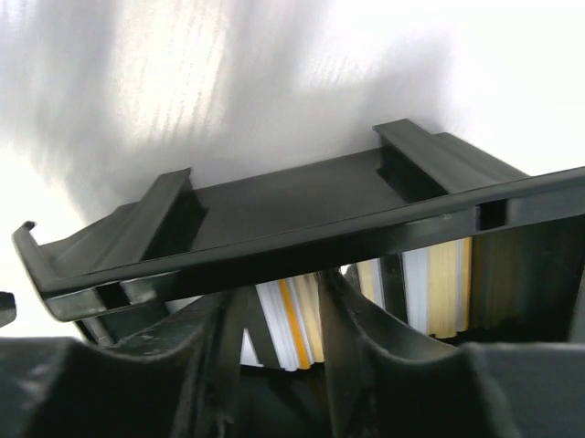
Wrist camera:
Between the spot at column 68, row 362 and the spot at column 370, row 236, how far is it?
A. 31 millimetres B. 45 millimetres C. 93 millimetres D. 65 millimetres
D
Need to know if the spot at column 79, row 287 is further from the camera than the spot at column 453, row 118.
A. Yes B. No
B
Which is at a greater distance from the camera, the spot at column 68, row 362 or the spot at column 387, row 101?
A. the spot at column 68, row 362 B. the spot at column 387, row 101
B
